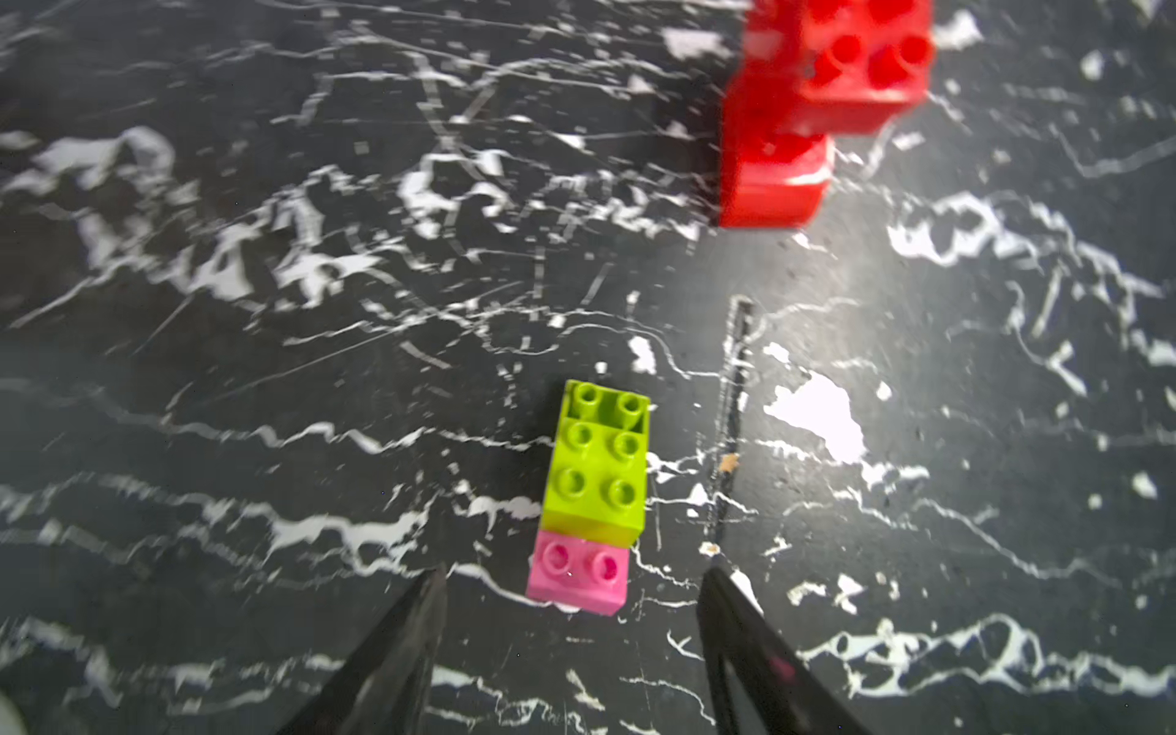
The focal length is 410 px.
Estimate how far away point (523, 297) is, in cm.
16.2
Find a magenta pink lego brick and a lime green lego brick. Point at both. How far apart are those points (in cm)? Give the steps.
Magenta pink lego brick: at (577, 570), depth ≈ 13.2 cm
Lime green lego brick: at (594, 498), depth ≈ 12.6 cm
Gap across the image ≈ 2.4 cm
Depth gap = 13.2 - 12.6 = 0.6 cm
Straight-line distance = √(gap across the image² + depth gap²) = √(2.4² + 0.6²) = 2.5 cm
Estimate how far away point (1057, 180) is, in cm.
15.8
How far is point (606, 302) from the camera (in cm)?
16.2
